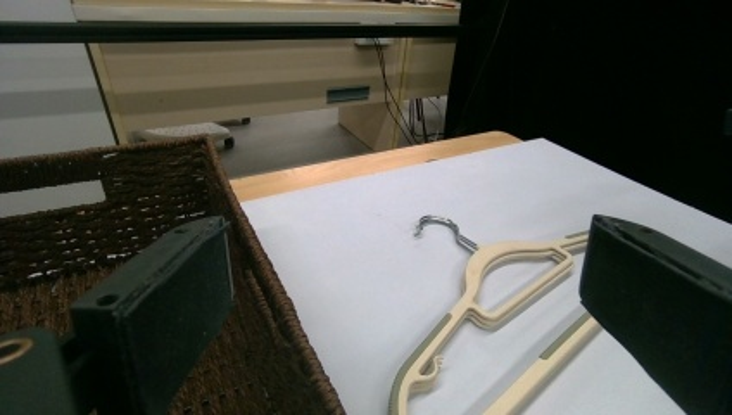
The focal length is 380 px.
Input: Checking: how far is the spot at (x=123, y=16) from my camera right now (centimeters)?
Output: 107.4 centimeters or so.
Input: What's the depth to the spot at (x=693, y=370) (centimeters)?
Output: Estimated at 6.5 centimeters.
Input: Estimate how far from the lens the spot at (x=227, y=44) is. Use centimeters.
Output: 131.5 centimeters.
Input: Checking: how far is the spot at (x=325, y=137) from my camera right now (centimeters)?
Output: 214.6 centimeters or so.
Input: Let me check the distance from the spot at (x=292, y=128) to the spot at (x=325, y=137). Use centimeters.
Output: I'd say 21.8 centimeters.
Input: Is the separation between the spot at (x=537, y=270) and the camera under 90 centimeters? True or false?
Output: true
